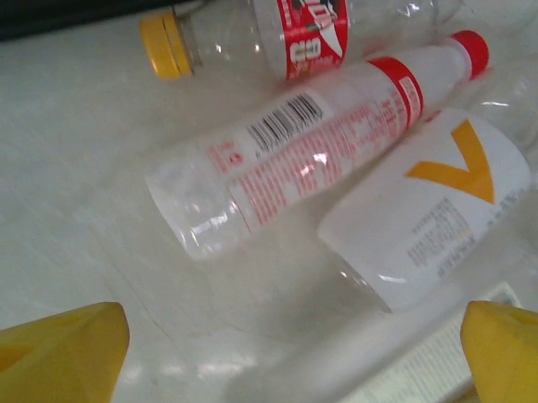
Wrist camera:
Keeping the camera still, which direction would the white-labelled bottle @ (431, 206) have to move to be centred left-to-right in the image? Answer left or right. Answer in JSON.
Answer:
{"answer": "left"}
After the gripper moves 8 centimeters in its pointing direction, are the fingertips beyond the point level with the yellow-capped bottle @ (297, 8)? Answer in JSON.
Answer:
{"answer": false}
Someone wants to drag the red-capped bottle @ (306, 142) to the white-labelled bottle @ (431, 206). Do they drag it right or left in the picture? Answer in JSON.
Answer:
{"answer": "right"}
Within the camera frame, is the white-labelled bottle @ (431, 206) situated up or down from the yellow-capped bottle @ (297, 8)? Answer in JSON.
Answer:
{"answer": "down"}
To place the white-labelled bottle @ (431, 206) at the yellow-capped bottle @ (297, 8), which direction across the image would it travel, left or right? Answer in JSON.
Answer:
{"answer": "left"}
